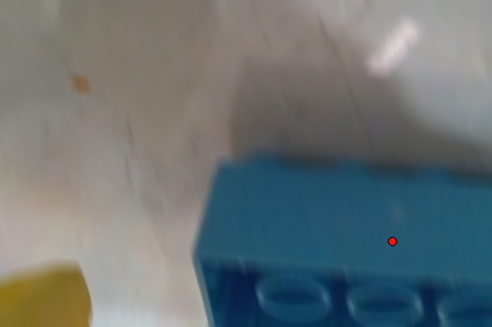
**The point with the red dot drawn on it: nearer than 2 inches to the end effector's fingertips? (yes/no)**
yes

